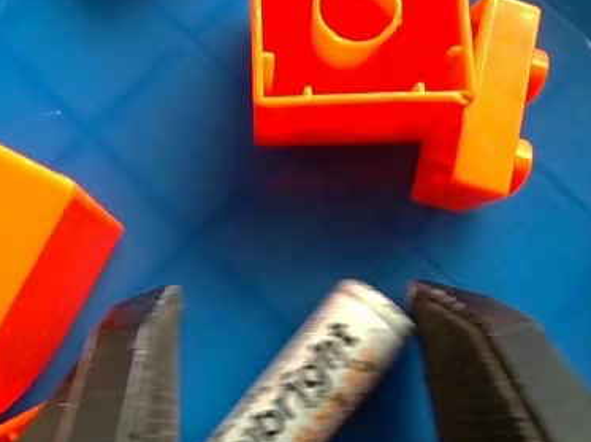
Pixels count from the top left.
Give me the depth of the spot at <181, 284>.
Answer: About 11.1 centimeters.
What's the camera's distance to the upturned brick at <362, 15>?
Answer: Estimated at 10.6 centimeters.
I'd like the distance from the camera to the spot at <387, 15>.
Answer: I'd estimate 10.4 centimeters.
What is the depth value of the spot at <320, 436>?
Answer: The depth is 9.4 centimeters.
Camera distance of the spot at <398, 41>?
Answer: 10.7 centimeters or so.
Distance from the spot at <398, 41> to the upturned brick at <362, 15>?
Answer: About 0.7 centimeters apart.
What's the z-distance of the spot at <485, 170> from the camera?
Answer: The camera is 10.1 centimeters from the spot at <485, 170>.
